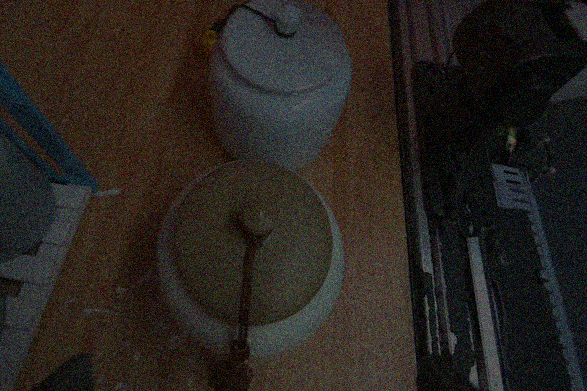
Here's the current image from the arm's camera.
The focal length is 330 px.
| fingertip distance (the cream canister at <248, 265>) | 3.5 inches |
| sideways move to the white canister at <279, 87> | 0.8 inches right |
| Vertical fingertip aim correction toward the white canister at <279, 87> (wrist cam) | up |
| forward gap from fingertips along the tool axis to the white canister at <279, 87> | 7.4 inches |
